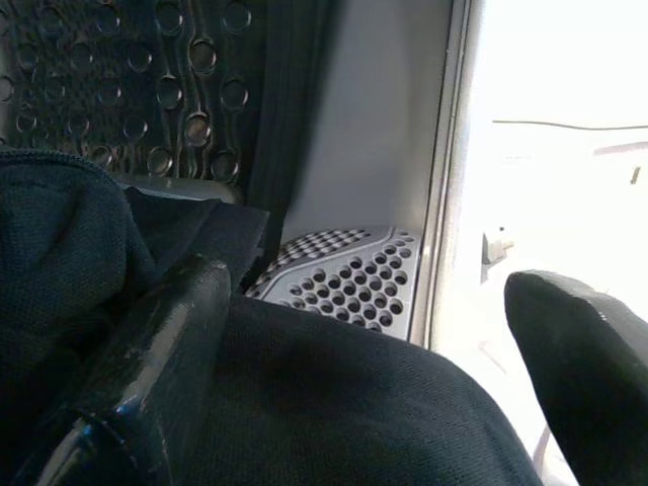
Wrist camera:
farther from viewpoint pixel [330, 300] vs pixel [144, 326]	pixel [330, 300]
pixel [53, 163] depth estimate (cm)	8.9
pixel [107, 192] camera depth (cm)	9.5
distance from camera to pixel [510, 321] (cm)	10.3
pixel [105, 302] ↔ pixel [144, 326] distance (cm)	3.0
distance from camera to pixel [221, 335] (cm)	9.8
